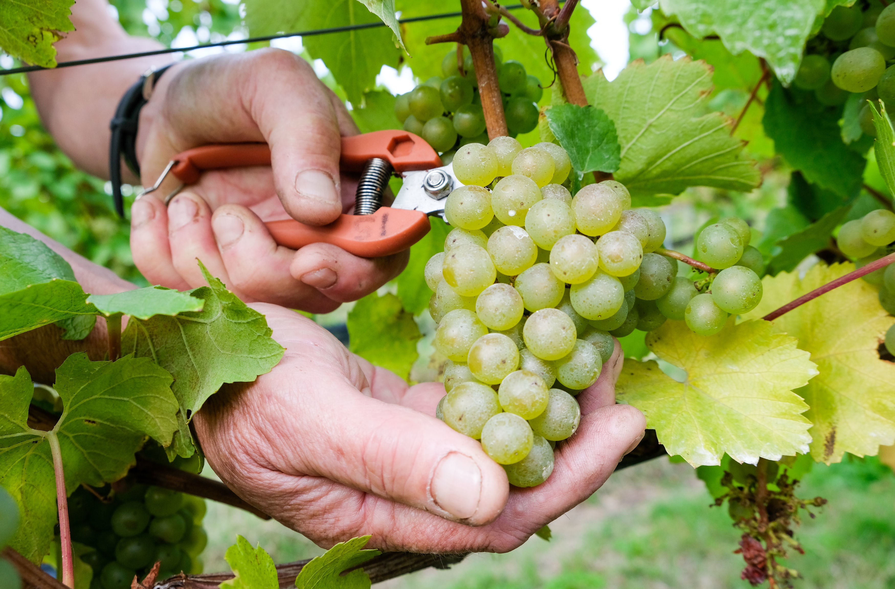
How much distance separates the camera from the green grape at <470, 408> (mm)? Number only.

326

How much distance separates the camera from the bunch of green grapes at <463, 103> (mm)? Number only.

444

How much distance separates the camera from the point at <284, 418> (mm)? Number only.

347

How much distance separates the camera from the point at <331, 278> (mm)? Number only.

466

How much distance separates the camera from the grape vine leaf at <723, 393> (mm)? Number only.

388

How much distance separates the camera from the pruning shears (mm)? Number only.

462

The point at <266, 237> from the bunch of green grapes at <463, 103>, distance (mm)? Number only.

135

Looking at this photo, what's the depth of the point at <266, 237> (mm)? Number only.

491

